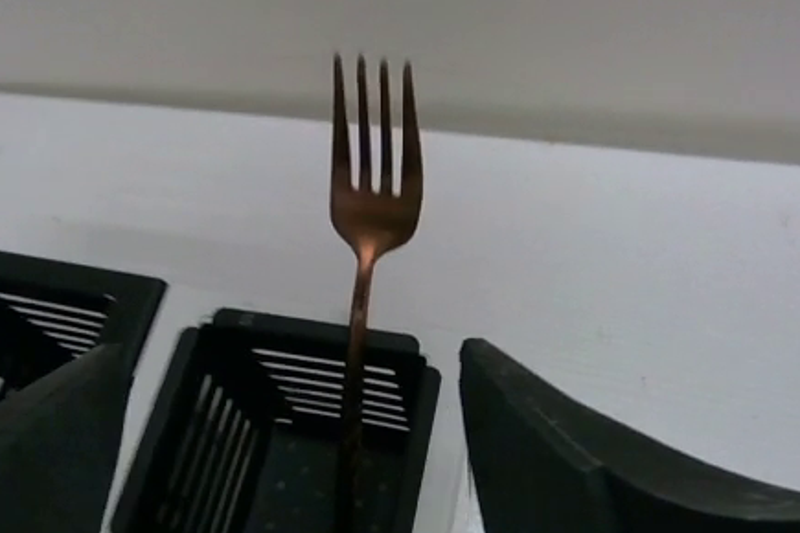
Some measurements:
| the copper fork sideways correction (centimetres) | right: 2.1 |
| depth of the copper fork (centimetres) | 19.5 |
